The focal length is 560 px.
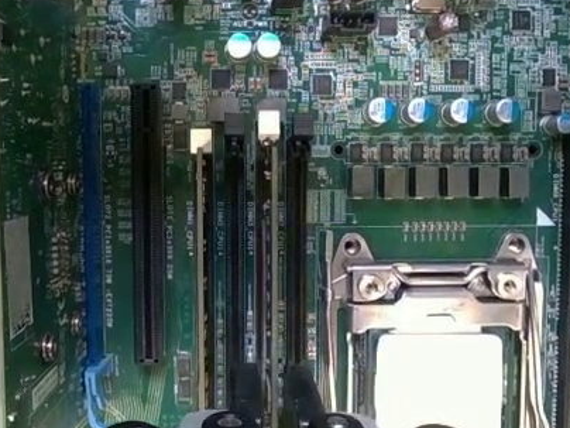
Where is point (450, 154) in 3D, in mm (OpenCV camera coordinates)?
(55, -20, 191)

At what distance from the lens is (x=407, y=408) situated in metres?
0.189

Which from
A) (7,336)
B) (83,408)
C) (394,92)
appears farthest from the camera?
(394,92)

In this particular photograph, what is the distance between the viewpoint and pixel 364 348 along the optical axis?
18.7 cm

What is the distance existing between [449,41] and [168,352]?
0.459ft

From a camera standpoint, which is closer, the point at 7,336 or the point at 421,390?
the point at 7,336

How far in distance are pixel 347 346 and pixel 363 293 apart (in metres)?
0.019

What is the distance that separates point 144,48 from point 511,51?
0.122 m

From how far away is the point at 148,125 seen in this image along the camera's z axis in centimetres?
17.7

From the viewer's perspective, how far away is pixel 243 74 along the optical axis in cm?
18.2

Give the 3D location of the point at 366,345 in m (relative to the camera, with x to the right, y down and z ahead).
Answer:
(0.026, 0.043, 0.187)

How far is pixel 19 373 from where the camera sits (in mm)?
119

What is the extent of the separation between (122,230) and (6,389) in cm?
7.5

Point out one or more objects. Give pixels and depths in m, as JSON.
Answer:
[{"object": "ram", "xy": [265, 276], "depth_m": 0.183}]

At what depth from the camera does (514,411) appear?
0.195 m

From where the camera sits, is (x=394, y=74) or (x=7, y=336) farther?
(x=394, y=74)

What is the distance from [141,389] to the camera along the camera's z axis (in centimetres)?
18.4

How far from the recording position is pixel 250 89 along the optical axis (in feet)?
0.599
